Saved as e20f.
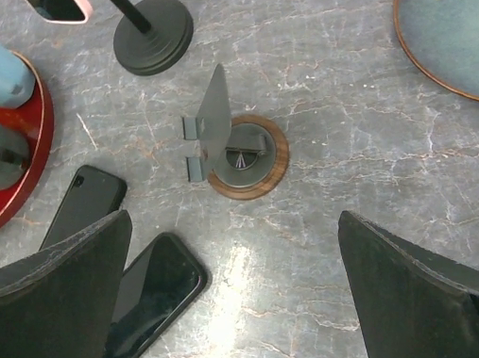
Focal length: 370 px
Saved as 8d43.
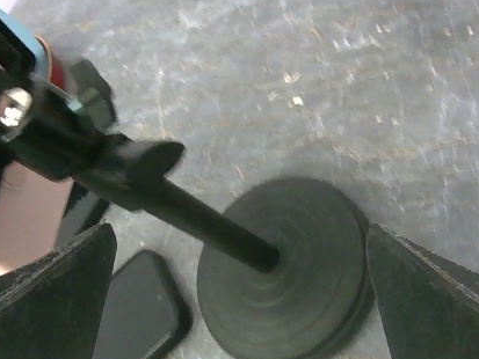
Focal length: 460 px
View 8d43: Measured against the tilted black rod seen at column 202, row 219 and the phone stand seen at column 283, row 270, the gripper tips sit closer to the tilted black rod.
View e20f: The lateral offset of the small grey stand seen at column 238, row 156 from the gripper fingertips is 0.4 cm right.
